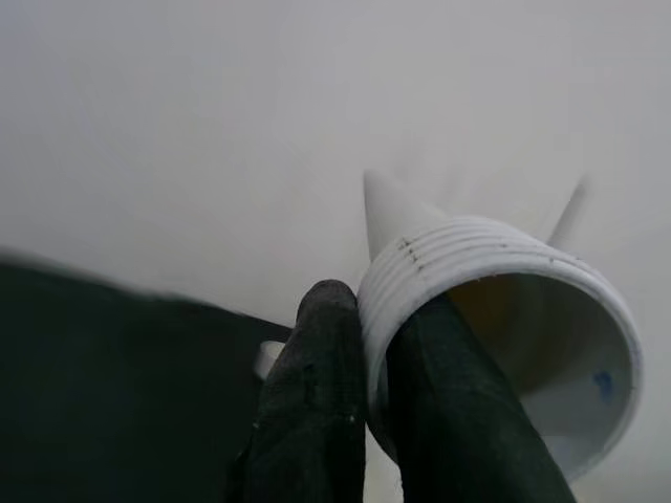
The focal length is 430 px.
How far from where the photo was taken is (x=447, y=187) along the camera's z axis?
2.338 feet

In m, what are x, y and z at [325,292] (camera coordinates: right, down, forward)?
(-0.002, 0.008, 0.080)

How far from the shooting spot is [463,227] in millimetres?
80

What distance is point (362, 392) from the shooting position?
6.2cm

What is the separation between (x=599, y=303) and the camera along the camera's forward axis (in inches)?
2.74

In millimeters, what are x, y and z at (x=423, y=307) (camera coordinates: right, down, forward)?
(13, 9, 67)

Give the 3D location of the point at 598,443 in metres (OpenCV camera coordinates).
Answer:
(0.046, 0.034, 0.075)

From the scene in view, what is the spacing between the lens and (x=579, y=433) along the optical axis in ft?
0.26

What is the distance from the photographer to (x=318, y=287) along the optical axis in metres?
0.09

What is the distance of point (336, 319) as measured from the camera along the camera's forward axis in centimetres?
6.9

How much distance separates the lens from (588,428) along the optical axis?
77 millimetres

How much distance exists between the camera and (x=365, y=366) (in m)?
0.07

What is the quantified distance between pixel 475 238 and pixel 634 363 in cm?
3.4
